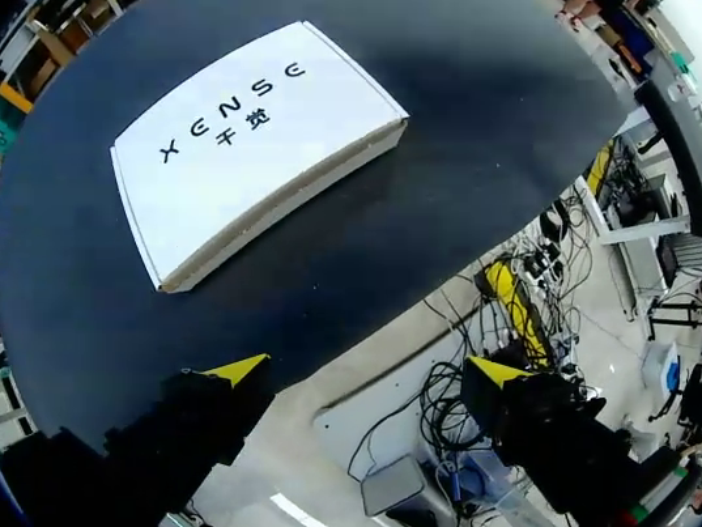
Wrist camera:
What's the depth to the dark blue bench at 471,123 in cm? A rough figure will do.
21cm
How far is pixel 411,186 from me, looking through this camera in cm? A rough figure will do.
20cm
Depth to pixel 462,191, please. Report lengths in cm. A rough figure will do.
20cm
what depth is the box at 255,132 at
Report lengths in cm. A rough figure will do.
16cm
